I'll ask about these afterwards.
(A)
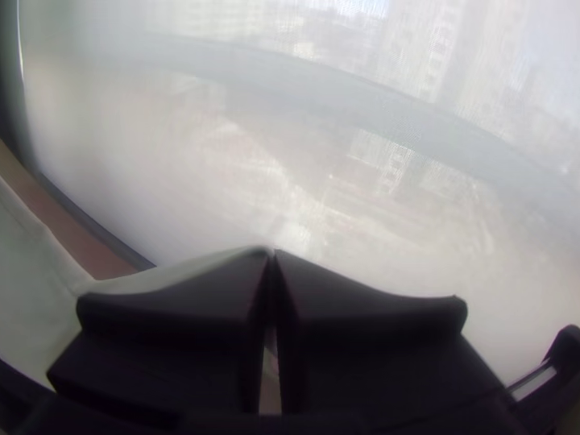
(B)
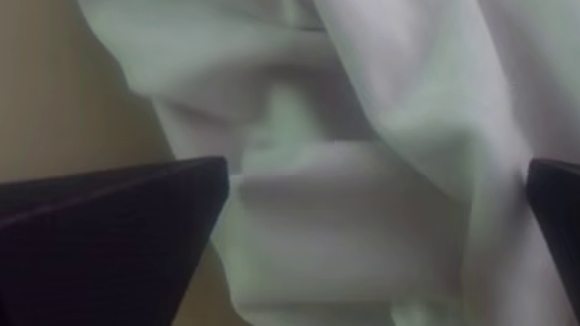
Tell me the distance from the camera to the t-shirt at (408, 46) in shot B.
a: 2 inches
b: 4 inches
b
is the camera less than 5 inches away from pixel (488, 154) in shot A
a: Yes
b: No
b
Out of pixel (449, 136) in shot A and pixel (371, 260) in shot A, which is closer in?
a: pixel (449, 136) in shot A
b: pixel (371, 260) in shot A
a
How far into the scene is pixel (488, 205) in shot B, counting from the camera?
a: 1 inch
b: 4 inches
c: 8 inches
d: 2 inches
b
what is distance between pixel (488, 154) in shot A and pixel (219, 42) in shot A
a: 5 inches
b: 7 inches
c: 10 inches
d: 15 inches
d
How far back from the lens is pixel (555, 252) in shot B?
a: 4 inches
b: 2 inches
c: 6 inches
a
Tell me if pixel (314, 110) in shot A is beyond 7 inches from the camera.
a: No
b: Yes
b
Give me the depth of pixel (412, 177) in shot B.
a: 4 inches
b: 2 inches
a
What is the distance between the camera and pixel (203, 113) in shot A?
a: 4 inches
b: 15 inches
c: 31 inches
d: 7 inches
b
